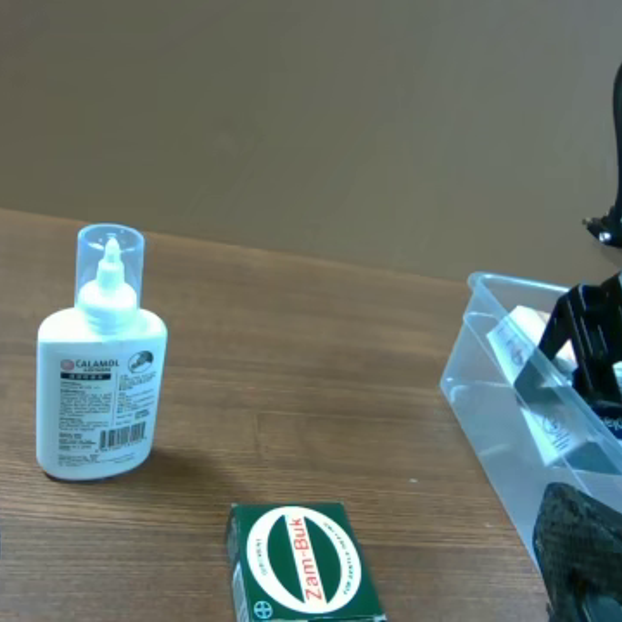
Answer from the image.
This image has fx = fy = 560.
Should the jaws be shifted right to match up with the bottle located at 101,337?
No
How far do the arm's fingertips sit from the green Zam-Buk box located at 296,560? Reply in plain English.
Distance from the claw tips to the green Zam-Buk box located at 296,560 is estimated at 18.7cm.
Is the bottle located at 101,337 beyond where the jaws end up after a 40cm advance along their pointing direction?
No
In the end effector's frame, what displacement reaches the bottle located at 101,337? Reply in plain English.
The hand-frame displacement from the fingertips to the bottle located at 101,337 is 7.8cm to the left, 5.4cm down and 15.9cm forward.
